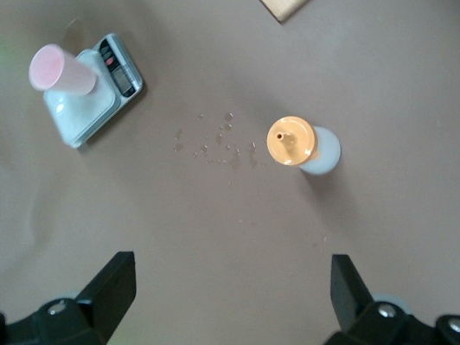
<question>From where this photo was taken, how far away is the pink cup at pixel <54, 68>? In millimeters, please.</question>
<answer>556 millimeters</answer>
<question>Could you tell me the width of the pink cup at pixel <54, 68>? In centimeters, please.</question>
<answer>6.6 centimeters</answer>
